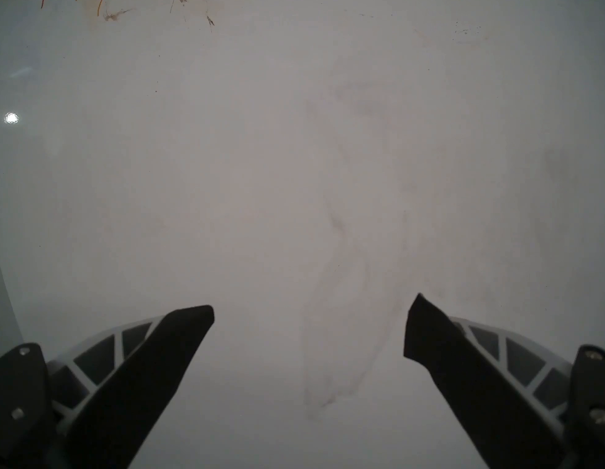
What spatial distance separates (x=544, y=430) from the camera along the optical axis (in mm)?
48

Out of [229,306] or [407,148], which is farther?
[229,306]

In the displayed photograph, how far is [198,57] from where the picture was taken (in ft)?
0.959

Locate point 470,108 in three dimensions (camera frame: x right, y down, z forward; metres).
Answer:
(0.167, -0.125, 0.277)

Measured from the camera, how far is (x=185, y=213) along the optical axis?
0.330 m

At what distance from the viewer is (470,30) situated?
0.854 feet

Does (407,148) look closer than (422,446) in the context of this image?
Yes

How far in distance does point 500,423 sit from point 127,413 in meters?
0.090

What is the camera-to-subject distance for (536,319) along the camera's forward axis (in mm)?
315

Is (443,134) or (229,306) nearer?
(443,134)

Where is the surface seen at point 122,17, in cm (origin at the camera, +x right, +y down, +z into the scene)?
(-20.2, -24.2, 28.8)

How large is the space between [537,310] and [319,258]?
264mm

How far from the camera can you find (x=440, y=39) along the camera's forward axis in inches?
10.48

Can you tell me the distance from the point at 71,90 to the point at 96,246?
0.189 meters

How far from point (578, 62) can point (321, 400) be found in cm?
49.4

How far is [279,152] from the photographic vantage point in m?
0.306

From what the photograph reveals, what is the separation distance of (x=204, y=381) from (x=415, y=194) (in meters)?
0.344

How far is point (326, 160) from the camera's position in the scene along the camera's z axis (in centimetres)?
30.3

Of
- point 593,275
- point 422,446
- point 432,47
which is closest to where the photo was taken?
point 432,47

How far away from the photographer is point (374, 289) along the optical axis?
0.327 m

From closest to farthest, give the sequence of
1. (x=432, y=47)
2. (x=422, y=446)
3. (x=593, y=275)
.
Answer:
(x=432, y=47), (x=593, y=275), (x=422, y=446)

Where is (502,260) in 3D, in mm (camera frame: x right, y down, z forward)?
(218, 29, 306)

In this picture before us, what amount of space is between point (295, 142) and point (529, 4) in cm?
29.0
